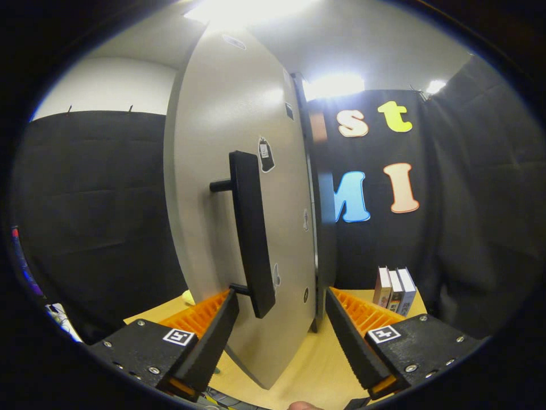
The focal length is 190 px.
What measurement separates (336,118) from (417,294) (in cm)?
118.3

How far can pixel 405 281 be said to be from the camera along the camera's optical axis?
1.264 feet

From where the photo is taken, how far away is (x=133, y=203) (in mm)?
967

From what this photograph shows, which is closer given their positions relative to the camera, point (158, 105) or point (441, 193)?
point (441, 193)

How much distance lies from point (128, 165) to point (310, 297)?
1.315 metres

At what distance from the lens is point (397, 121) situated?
0.834 meters

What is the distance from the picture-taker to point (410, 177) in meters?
0.819

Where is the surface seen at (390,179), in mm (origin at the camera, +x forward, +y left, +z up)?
(872, -640, 167)

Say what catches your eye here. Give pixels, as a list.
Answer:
- cabinet door (234, 188)

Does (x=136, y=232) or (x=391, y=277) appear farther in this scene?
(x=136, y=232)

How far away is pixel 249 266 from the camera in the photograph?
147 millimetres

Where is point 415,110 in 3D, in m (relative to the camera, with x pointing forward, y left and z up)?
(0.769, -0.885, 0.714)

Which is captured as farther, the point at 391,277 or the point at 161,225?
the point at 161,225

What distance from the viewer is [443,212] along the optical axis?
2.254 feet

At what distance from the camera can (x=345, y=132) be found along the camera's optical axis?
97.6 cm

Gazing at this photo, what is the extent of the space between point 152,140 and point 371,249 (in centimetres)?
167.8

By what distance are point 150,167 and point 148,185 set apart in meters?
0.152

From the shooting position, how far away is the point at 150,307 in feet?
2.921
